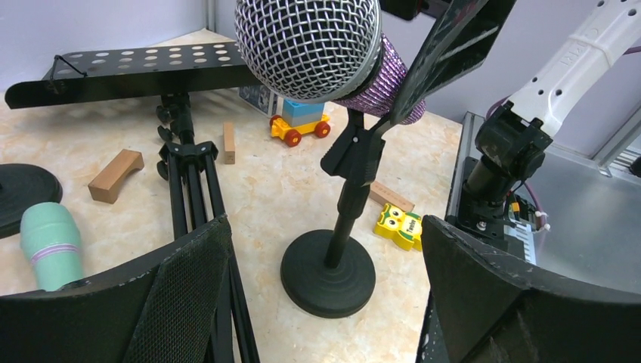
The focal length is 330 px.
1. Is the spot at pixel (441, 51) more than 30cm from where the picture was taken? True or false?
false
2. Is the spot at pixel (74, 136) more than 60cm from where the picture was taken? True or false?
false
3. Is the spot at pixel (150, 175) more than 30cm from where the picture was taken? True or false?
true
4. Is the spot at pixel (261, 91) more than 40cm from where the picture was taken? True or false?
true
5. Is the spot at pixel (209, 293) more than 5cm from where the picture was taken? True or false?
true
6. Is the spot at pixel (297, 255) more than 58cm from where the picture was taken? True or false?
false
